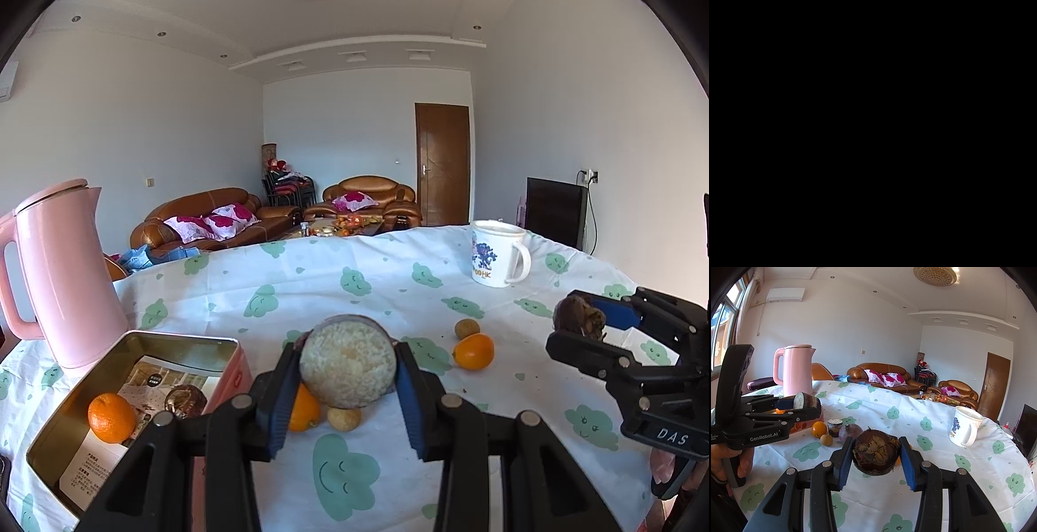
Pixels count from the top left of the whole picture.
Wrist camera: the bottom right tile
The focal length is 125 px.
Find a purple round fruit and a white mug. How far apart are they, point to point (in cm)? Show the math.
Purple round fruit: pixel (851, 433), depth: about 23.4 cm
White mug: pixel (965, 428), depth: about 26.4 cm
Offset in the image plane: about 28.3 cm
Depth offset = 26.4 - 23.4 = 3.0 cm
Distance = sqrt(offset in the image plane^2 + depth offset^2) = sqrt(28.3^2 + 3.0^2) = 28.5 cm
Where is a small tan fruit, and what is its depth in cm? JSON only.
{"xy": [826, 440], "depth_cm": 23.4}
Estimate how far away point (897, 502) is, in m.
0.142
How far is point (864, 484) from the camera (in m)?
0.169
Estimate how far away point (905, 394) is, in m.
2.795
